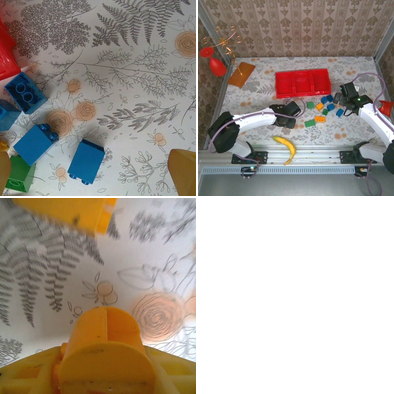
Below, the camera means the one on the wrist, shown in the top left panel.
Check the distance from my fingertips to the overturned blue brick at pixel 25,97.
147 mm
